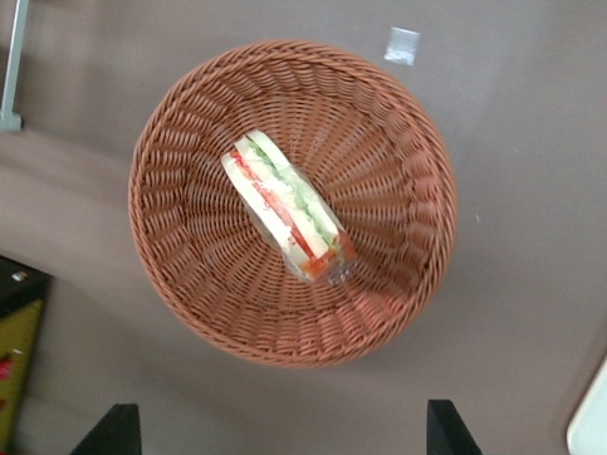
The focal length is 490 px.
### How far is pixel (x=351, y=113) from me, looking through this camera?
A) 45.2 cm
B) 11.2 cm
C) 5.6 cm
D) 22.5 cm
A

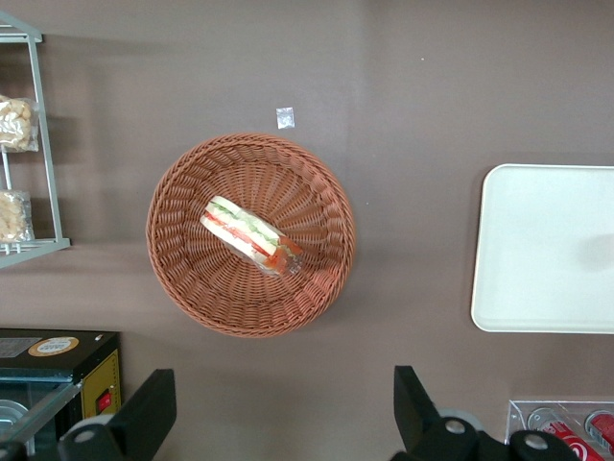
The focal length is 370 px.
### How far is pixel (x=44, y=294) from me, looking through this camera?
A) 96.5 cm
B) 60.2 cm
B

